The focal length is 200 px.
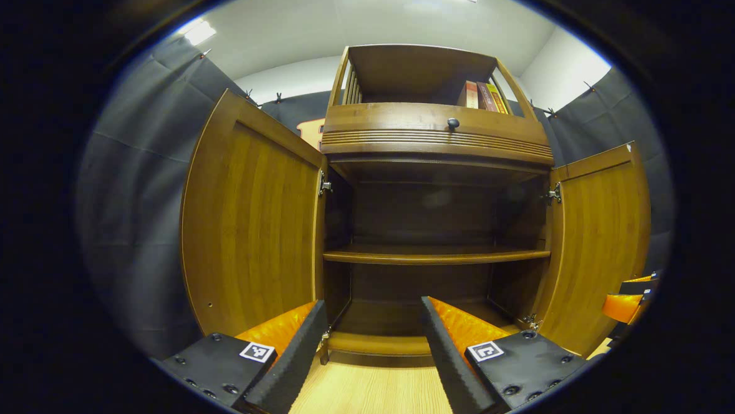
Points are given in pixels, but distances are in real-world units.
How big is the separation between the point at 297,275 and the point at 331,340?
0.877 feet

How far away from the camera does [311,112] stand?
1000 millimetres

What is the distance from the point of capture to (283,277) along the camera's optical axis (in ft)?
0.86

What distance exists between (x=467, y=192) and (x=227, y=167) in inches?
28.15

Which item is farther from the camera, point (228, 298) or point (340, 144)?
point (340, 144)

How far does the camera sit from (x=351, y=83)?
2.030 feet

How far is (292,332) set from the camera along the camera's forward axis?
0.09 m

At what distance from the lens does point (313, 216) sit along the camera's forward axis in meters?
0.37

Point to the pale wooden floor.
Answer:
(372, 396)

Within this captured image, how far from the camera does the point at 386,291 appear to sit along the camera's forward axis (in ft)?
2.22

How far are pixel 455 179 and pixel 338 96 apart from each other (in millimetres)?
444

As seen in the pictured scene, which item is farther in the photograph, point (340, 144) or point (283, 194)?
point (340, 144)

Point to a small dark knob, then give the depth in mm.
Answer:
[452,123], 357 mm

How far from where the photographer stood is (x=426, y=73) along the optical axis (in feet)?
2.09

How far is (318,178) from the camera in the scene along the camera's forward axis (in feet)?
1.23

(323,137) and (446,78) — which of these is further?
(446,78)

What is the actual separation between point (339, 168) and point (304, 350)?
439 mm

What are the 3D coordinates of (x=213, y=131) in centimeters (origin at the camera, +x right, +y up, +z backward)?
(-14.9, 8.4, -13.6)

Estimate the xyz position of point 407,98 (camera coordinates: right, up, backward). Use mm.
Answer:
(186, 583, -801)
